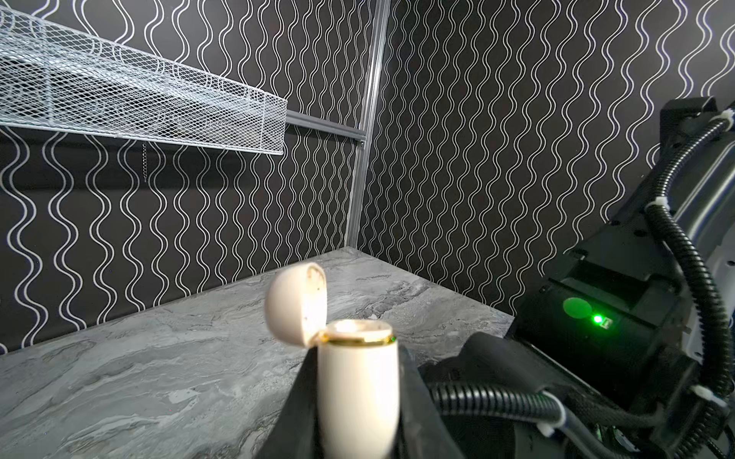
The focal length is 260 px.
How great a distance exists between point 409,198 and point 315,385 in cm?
83.8

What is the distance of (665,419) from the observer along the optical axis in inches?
5.54

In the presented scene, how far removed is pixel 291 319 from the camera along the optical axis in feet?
0.219

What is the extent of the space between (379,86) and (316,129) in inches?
12.06

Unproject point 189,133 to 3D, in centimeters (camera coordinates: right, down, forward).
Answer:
(-26.2, -11.5, 39.3)

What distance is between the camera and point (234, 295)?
22.66 inches

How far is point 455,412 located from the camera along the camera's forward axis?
0.324ft

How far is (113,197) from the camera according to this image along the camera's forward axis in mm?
451

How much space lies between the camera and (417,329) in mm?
567

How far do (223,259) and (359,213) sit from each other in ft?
1.703

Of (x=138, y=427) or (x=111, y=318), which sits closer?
(x=138, y=427)

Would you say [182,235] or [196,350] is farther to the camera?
[182,235]

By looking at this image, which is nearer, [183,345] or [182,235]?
[183,345]

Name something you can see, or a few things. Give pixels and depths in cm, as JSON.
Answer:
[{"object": "cream charging case", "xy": [358, 397], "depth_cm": 6.0}]

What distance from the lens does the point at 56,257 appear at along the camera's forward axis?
0.411 meters

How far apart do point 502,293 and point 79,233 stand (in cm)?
94.5

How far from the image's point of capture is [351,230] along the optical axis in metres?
1.028

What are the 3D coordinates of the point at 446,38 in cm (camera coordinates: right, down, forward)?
(25.4, -49.2, 76.5)
